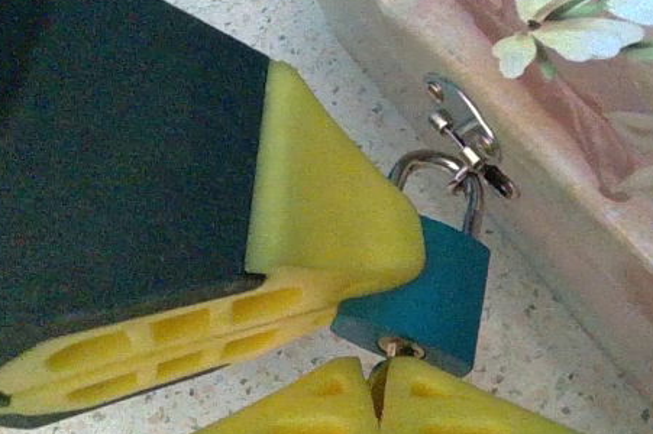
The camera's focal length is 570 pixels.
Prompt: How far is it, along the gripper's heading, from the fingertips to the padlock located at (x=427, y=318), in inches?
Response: 0.4 inches in the pointing direction.

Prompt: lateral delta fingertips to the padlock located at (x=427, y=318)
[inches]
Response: Close to 0.3 inches right.

